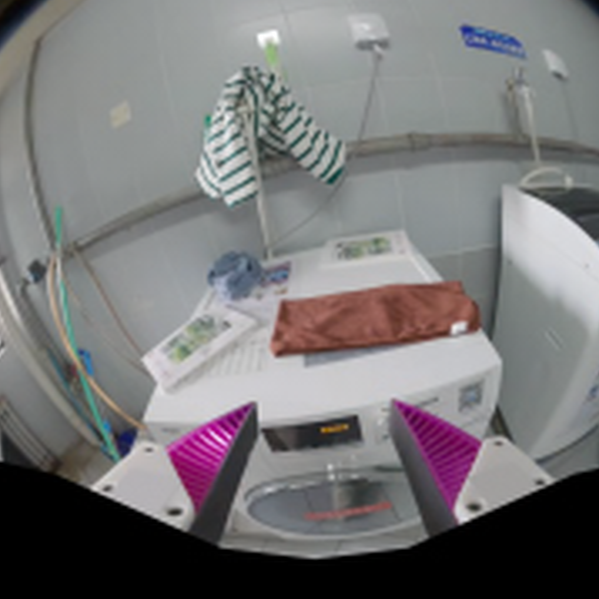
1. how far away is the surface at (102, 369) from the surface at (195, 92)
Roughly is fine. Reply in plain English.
About 1.35 m apart.
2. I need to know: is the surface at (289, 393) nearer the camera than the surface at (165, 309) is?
Yes.
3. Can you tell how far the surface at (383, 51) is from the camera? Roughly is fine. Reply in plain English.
Its depth is about 0.59 m.
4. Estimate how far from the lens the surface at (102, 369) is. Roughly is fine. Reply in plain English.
Roughly 1.25 m.
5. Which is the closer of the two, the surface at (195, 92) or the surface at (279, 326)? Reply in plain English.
The nearer one is the surface at (279, 326).
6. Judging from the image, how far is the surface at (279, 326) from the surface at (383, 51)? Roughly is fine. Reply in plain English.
approx 0.82 m
